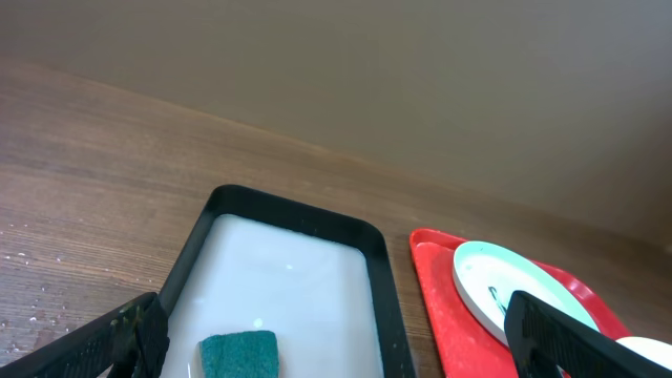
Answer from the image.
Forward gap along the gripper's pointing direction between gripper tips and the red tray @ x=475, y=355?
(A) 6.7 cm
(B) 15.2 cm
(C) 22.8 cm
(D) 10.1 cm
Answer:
B
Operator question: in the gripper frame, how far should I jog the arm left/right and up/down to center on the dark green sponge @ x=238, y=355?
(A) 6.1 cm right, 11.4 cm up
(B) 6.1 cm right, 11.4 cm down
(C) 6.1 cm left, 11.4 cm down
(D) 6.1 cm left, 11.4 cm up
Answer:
C
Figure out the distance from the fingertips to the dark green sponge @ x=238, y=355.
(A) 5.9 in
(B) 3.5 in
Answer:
A
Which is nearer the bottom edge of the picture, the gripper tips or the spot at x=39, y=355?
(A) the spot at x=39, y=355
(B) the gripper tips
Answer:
A
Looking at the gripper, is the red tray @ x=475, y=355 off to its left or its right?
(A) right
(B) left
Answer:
A
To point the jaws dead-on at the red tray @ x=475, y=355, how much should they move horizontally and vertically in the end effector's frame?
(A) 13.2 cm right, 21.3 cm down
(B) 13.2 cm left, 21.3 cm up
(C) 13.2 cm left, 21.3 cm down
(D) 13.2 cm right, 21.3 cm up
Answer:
A
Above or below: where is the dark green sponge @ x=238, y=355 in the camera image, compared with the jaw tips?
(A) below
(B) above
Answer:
A
